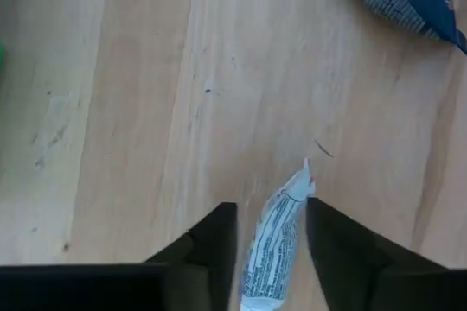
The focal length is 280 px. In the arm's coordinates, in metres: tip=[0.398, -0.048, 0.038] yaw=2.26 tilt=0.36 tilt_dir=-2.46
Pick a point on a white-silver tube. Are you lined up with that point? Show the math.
White-silver tube: pixel (270, 246)
Spot straight below the gripper: (263, 195)
Offset right in the picture ≈ 0.001 m
Offset up in the picture ≈ -0.022 m
Picture right, in the arm's axes = (cos(yaw), sin(yaw)) = (cos(2.26), sin(2.26)) = (-0.636, 0.772)
Picture up, in the arm's axes = (-sin(yaw), cos(yaw)) = (-0.772, -0.636)
Move = offset right × picture right + offset up × picture up = 0.001 × (-0.636, 0.772) + (-0.022) × (-0.772, -0.636) = (0.016, 0.015) m
Target = tip + move = (0.398, -0.048) + (0.016, 0.015) = (0.414, -0.033) m
Distance to move = √(0.016² + 0.015²) = 0.022 m
Lined up (within 0.02 m)? 0.022 ≥ 0.02, so no
